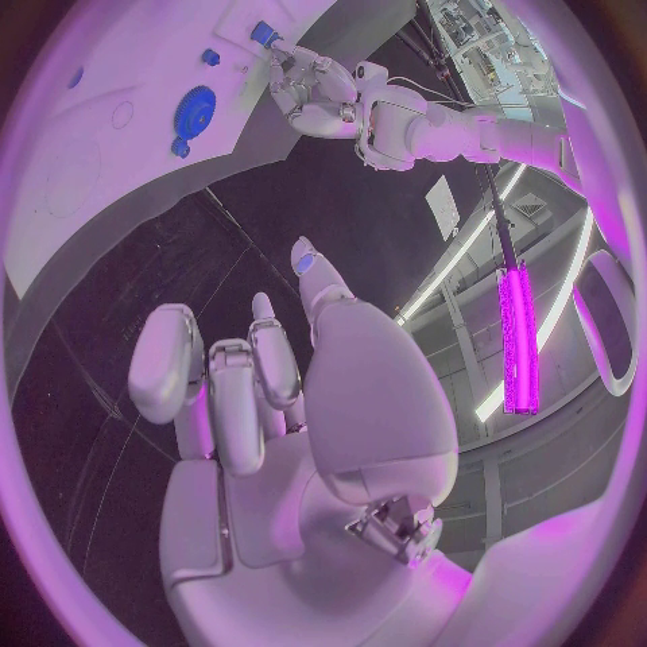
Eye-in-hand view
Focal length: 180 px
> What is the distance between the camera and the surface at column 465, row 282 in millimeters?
Estimated at 2439 mm.
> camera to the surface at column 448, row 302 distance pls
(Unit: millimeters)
About 2296 mm from the camera.
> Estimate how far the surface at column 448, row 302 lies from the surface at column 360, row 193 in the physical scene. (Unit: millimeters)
It comes to 2246 mm.
